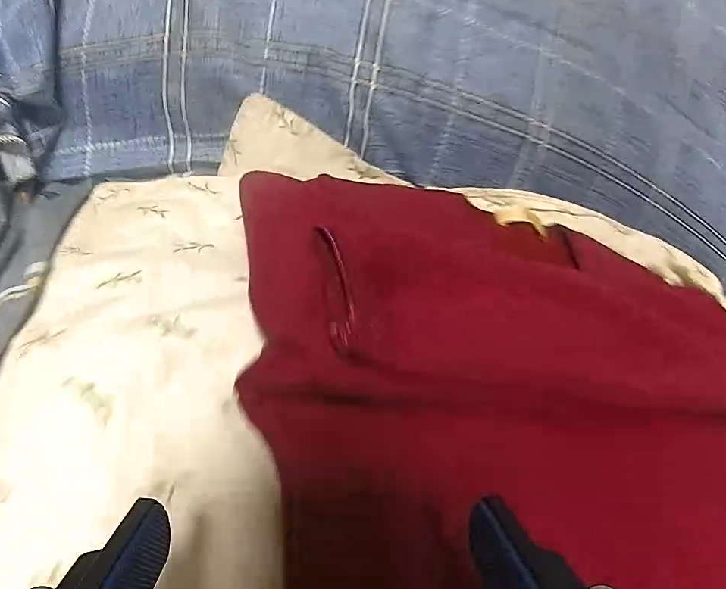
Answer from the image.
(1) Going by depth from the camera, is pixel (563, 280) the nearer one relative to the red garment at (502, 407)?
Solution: nope
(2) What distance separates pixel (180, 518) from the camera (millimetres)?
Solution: 147 millimetres
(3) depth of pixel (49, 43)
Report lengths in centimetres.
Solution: 27.9 centimetres
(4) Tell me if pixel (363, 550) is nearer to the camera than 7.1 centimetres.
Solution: nope
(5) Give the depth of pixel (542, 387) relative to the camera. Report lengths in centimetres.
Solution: 21.2 centimetres
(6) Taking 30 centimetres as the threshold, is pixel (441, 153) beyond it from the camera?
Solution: yep
